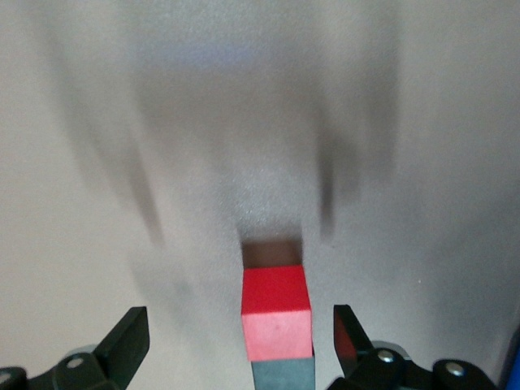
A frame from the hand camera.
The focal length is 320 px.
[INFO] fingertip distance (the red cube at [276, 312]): 2.2cm
